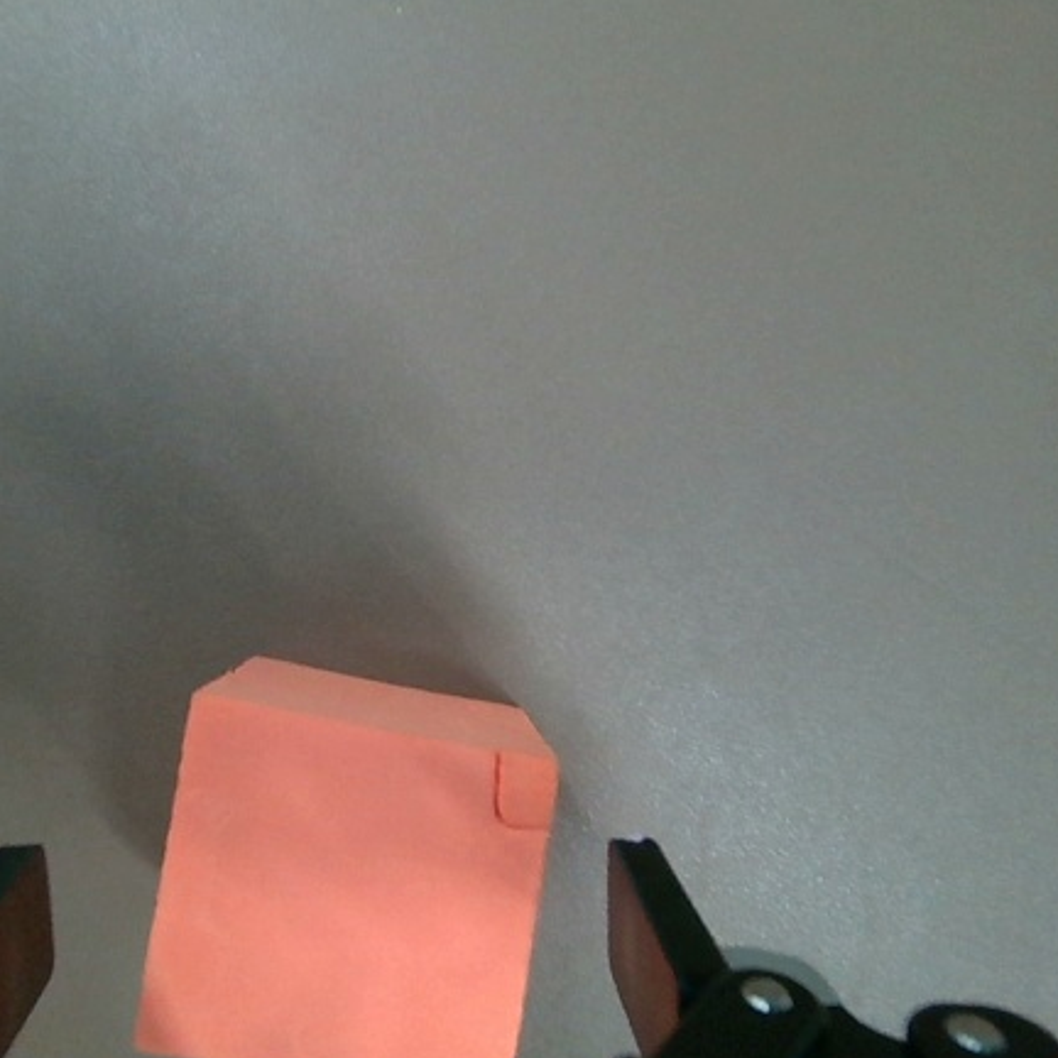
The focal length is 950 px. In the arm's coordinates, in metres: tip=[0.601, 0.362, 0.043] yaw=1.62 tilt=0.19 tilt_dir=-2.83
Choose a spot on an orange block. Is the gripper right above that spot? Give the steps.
Orange block: pixel (341, 944)
Going straight down, the gripper lands at: (330, 853)
Gap right in the image ≈ 0.002 m
Gap up in the image ≈ -0.012 m
Image right, in the arm's axes = (cos(yaw), sin(yaw)) = (cos(1.62), sin(1.62)) = (-0.049, 0.999)
Image up, in the arm's axes = (-sin(yaw), cos(yaw)) = (-0.999, -0.049)
Move = gap right · image right + gap up · image up = 0.002 · (-0.049, 0.999) + (-0.012) · (-0.999, -0.049) = (0.012, 0.003) m
New position = tip + move = (0.601, 0.362) + (0.012, 0.003) = (0.613, 0.365) m
Distance to move = √(0.012² + 0.003²) = 0.012 m
Lined up (within 0.02 m)? 0.012 < 0.02, so yes
